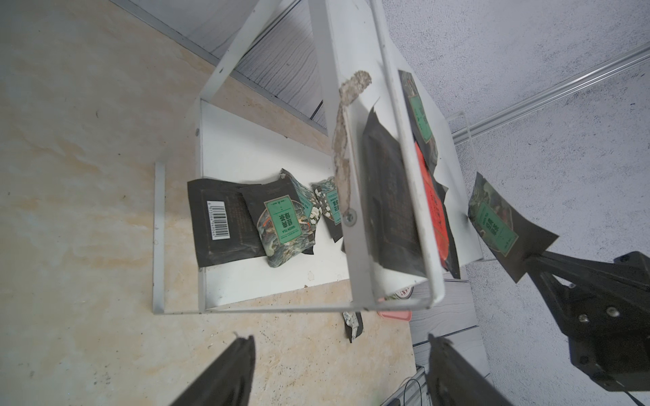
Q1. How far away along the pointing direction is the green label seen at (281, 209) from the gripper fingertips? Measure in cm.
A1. About 17.8 centimetres.

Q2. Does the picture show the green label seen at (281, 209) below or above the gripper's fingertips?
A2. Above.

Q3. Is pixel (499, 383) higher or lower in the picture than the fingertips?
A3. Lower.

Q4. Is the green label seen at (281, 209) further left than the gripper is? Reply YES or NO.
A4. YES

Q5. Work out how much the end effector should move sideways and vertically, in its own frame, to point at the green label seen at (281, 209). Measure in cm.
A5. Left 6.1 centimetres, down 2.7 centimetres.

